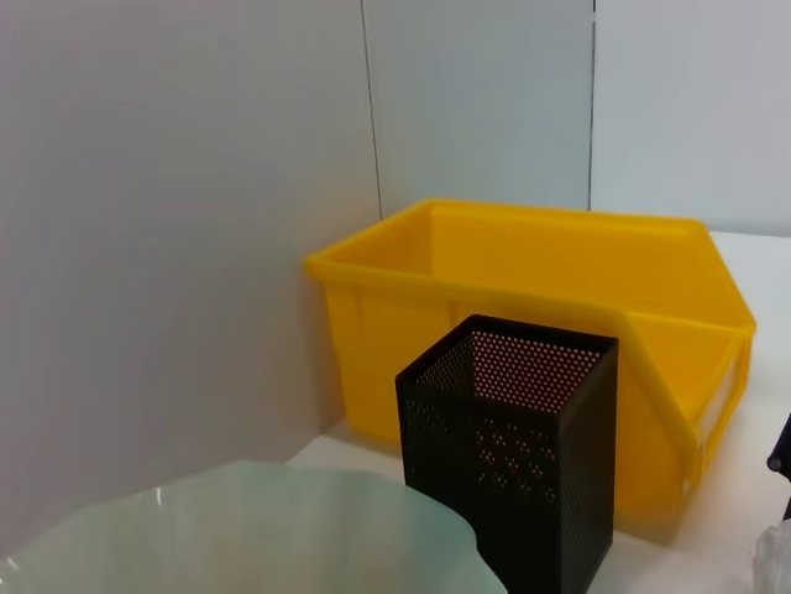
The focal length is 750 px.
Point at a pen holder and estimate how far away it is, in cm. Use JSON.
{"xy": [514, 444], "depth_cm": 28.8}
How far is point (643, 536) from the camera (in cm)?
36.8
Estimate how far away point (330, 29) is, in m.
0.432
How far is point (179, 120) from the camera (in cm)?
35.2
